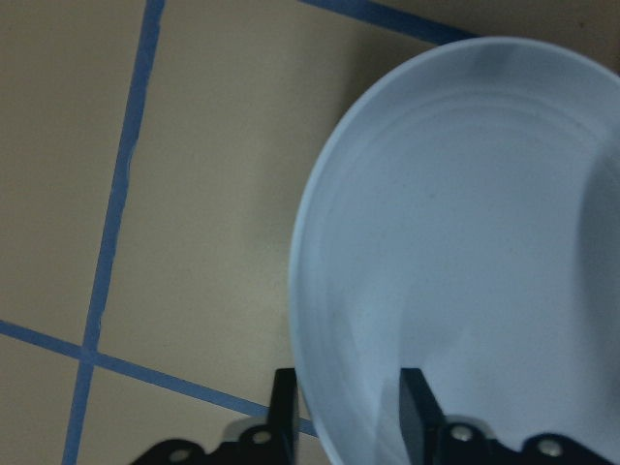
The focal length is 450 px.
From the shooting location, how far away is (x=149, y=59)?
236mm

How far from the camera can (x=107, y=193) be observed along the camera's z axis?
25.4 cm

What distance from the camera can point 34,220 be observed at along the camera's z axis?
26.2cm

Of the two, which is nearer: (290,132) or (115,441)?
(290,132)

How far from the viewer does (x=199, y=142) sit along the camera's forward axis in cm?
24.3

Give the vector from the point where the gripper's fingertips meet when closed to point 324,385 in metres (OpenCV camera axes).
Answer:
(-0.007, 0.008, 0.034)

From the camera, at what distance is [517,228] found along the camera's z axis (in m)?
0.225

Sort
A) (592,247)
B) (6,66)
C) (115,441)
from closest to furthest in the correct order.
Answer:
(592,247) → (6,66) → (115,441)

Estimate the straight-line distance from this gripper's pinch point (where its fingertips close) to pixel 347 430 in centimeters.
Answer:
4.1

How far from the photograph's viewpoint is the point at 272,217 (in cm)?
24.9

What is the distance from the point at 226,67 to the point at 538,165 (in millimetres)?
163

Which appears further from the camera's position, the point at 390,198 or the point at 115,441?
the point at 115,441

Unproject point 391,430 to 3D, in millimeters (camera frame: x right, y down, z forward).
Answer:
(36, 90, 205)

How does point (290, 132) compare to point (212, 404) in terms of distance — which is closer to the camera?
point (290, 132)

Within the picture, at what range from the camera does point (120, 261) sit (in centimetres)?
26.3

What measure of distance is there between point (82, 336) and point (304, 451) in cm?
15.5

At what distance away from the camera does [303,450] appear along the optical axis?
11.02 inches

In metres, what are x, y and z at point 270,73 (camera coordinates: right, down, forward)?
(-0.022, -0.083, 0.232)

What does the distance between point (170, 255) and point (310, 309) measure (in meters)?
0.103

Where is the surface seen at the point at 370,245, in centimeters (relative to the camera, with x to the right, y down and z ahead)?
(2.7, 0.5, 21.2)

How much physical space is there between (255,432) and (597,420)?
18.1 cm

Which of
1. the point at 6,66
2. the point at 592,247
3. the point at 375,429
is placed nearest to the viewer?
the point at 375,429

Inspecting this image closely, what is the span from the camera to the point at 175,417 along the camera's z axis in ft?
0.928

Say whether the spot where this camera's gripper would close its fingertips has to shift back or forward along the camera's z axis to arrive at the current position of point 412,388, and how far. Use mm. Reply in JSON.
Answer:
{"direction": "back", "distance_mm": 20}

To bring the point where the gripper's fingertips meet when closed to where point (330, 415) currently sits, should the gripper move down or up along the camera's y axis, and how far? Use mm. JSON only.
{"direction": "down", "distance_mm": 19}

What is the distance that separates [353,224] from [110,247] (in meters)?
0.146

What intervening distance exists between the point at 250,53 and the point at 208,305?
0.464 ft
